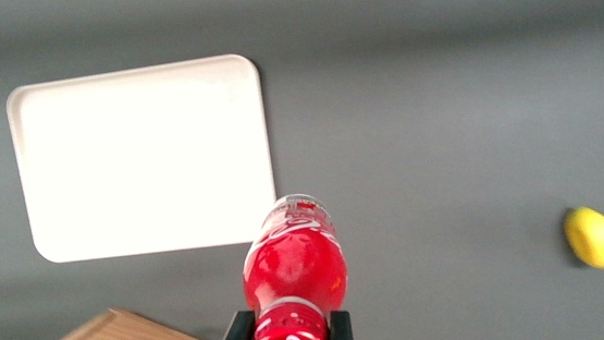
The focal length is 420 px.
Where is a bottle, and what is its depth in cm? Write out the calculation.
Pixel: (294, 269)
Endpoints: (246, 298), (343, 298)
Apparent size = 343 − 246 = 97 px
True size ≈ 4.2 cm
Depth = focal length × true size ÷ apparent size = 420 × 4.2 ÷ 97 = 18.2 cm
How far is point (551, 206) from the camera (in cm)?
58.7
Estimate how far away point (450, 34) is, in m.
0.570
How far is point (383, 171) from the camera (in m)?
0.595
